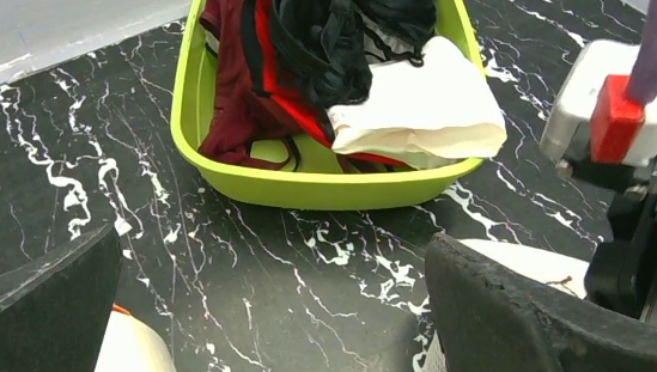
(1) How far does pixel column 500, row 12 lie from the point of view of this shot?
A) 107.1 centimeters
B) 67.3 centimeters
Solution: B)
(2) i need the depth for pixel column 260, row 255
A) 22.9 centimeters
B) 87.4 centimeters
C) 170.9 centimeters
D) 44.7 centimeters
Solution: D)
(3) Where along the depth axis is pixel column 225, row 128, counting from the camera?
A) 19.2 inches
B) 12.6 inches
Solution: A)
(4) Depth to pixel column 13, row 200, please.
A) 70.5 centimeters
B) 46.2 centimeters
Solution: B)
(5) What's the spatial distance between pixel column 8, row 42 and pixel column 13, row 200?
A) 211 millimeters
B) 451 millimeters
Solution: A)
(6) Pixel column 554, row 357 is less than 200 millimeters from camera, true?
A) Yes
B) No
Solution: A)
